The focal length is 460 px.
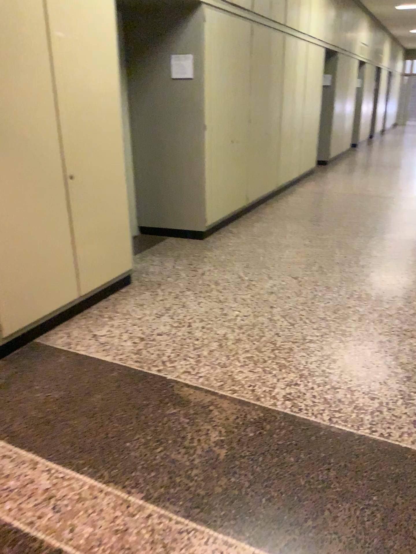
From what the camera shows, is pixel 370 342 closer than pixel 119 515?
No

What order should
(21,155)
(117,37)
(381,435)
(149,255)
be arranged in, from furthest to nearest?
(149,255)
(117,37)
(21,155)
(381,435)

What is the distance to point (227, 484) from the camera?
5.93 feet

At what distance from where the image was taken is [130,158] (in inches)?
182

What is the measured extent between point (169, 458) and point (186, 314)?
1.40m

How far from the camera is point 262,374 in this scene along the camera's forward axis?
255 centimetres

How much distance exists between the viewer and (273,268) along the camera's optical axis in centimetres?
409

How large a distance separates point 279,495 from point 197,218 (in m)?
3.38

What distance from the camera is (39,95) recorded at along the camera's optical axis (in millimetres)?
2600

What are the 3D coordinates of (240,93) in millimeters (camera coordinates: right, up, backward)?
(351, 1871, -4859)

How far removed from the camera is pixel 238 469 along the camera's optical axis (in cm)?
188

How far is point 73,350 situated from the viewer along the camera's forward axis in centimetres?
277

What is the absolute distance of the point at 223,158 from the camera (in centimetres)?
482

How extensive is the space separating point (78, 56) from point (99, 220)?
106cm

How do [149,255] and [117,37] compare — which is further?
[149,255]

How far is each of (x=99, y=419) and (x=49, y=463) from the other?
312 millimetres

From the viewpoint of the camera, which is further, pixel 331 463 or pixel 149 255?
pixel 149 255

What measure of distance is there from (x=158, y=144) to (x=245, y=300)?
2.10 m

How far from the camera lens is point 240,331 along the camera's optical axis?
9.88 ft

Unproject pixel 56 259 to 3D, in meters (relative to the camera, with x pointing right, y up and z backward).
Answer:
(-0.96, 0.07, -2.94)

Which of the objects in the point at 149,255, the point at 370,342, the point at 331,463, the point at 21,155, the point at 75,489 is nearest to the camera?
the point at 75,489

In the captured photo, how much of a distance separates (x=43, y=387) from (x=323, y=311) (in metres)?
1.91

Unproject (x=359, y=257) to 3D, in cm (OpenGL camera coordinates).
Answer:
(143, 13, -434)
